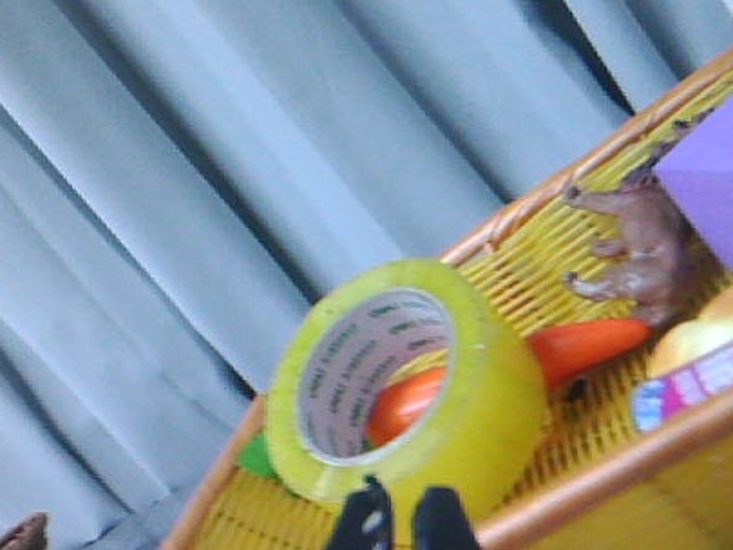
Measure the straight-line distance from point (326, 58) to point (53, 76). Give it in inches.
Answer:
7.4
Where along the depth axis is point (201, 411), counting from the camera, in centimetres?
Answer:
69.0
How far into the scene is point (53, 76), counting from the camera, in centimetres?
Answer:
62.5
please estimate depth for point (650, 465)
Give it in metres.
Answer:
0.181
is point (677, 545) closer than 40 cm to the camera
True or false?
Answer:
true
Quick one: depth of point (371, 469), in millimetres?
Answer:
330
